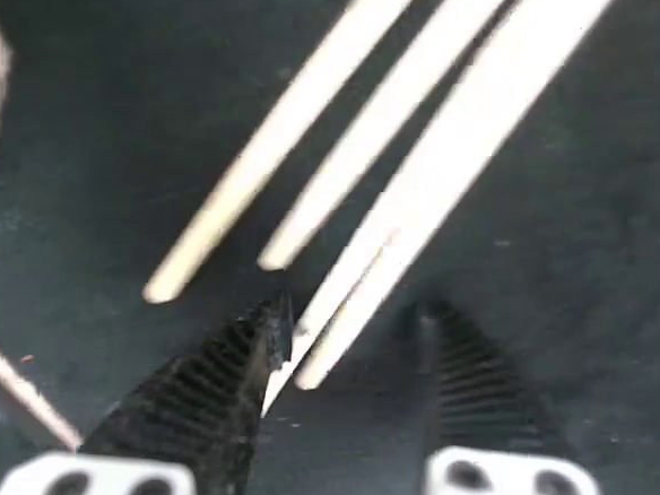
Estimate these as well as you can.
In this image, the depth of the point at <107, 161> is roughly 9.7 centimetres.
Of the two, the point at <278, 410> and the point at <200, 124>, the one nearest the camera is the point at <200, 124>.
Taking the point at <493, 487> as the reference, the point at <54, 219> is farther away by 2.9 centimetres.
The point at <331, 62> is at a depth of 8.7 centimetres.
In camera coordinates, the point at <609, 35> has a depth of 8.4 centimetres.
